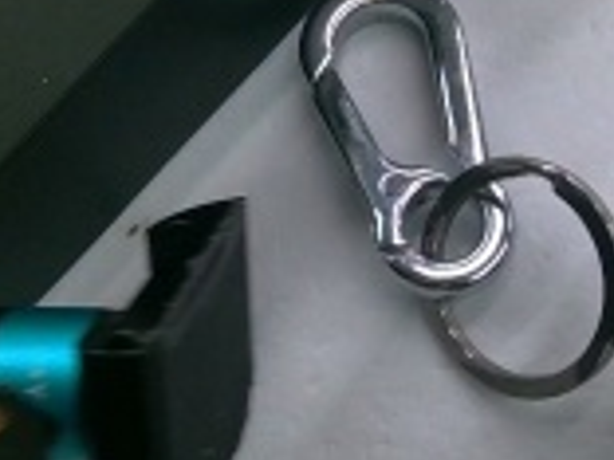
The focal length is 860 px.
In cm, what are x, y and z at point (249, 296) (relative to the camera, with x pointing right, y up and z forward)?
(-0.7, -0.9, 11.8)

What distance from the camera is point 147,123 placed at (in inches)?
4.65

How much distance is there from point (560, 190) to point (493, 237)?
1.1cm

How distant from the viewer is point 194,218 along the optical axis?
4.23 inches

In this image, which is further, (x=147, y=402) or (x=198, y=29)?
(x=198, y=29)

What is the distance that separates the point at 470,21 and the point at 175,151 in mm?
48

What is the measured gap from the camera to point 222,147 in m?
0.13

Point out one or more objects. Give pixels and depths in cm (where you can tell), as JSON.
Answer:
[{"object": "dark key ring", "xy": [545, 281]}, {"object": "silver carabiner clip", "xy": [395, 123], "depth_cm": 12.3}]

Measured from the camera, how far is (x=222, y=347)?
0.09 metres

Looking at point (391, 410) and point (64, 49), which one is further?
point (64, 49)

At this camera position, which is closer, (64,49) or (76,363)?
(76,363)

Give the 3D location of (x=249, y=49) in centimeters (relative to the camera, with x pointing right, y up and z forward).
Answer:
(-0.8, 2.6, 12.4)

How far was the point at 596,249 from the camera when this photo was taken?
111 millimetres

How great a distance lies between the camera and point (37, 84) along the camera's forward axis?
0.449ft

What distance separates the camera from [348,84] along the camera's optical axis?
0.13 metres

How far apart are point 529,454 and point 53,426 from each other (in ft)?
0.20

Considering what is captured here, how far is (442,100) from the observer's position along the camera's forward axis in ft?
0.39
